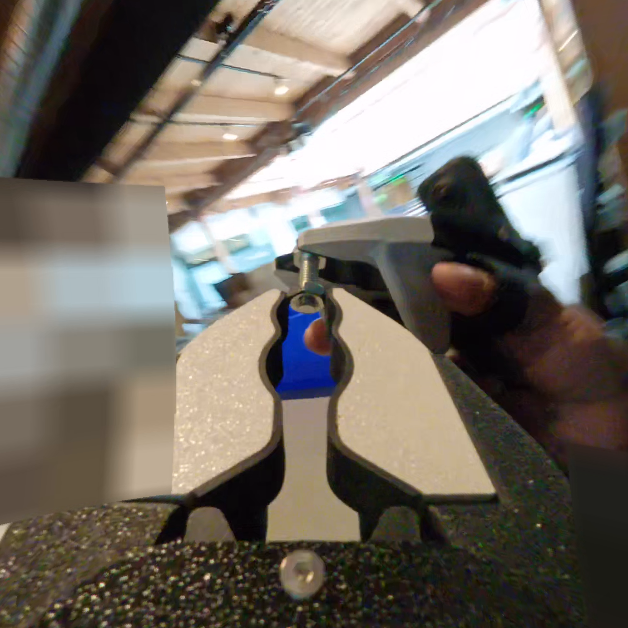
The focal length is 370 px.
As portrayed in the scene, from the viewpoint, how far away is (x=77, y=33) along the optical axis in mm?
2517

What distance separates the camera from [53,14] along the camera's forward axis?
1.993 metres

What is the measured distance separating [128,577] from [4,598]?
1.8cm

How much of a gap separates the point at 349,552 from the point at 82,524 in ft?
0.140

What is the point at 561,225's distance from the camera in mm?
2856

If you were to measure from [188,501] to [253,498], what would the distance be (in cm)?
1.4

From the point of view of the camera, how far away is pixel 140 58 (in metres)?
2.434

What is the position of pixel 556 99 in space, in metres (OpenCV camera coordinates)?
(3.101, -2.724, 4.863)

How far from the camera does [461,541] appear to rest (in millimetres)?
57

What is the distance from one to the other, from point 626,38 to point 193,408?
1727 mm

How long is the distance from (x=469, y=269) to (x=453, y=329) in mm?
30

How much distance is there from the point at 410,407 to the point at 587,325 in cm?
12.9

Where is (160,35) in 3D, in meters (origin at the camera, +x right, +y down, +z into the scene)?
(-0.945, -1.696, 2.287)

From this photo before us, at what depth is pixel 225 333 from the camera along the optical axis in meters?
0.103

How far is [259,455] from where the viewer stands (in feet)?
0.226

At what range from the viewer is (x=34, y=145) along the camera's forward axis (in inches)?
135.34

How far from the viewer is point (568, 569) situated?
0.178 feet

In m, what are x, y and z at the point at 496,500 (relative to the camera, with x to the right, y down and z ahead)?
(0.032, 0.033, 0.064)
